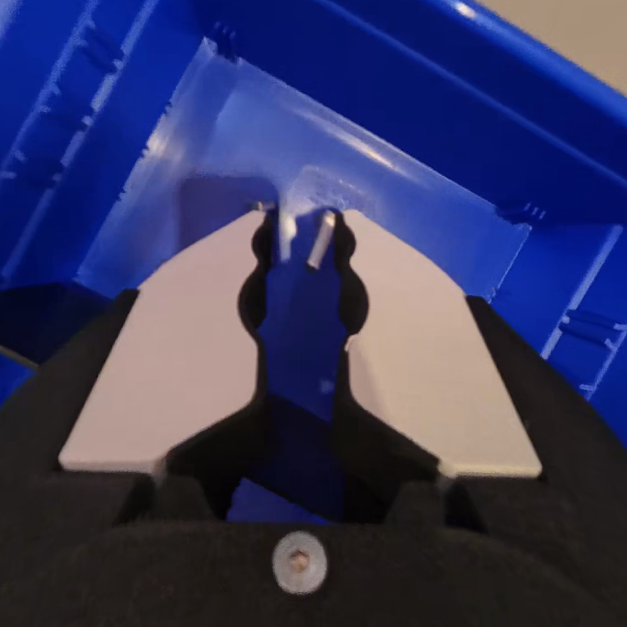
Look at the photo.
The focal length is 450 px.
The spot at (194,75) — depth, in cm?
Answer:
20 centimetres
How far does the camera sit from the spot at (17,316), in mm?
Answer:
151 millimetres
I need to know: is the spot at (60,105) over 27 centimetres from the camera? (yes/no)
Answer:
no
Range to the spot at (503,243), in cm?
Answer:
22 centimetres
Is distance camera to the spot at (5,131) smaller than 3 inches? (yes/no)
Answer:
no
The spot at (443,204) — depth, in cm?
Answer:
22 centimetres
